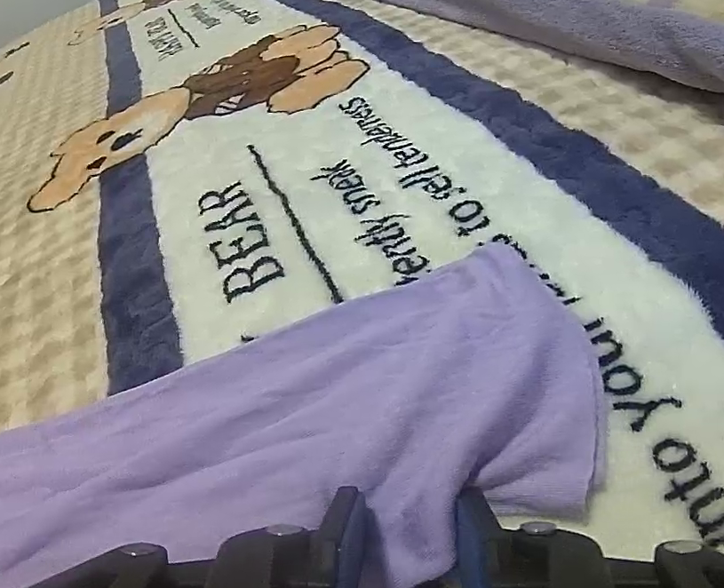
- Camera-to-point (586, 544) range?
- 8.7 cm
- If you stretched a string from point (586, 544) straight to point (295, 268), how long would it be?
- 18.1 cm
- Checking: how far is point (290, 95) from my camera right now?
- 38.9 cm
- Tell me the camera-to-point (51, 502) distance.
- 18.8 cm
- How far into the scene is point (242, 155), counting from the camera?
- 34.5 cm
